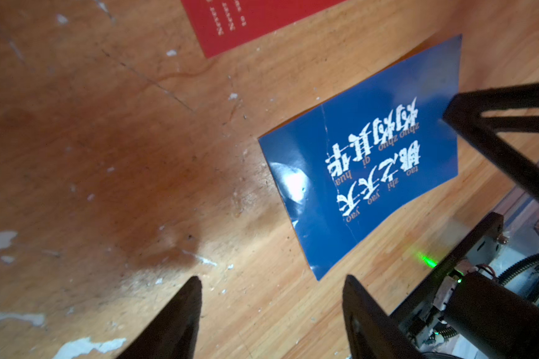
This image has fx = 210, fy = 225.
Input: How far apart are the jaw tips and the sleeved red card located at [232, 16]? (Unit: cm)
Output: 11.1 centimeters
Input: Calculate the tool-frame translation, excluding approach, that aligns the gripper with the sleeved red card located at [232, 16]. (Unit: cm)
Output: 1.5 centimeters left, 10.2 centimeters up
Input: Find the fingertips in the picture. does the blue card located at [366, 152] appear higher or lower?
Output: higher
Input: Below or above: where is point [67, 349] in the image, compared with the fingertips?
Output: below
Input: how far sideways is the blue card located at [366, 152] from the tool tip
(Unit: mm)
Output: 63 millimeters right
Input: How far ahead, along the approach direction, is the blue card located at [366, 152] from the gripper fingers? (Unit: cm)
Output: 6.4 centimeters
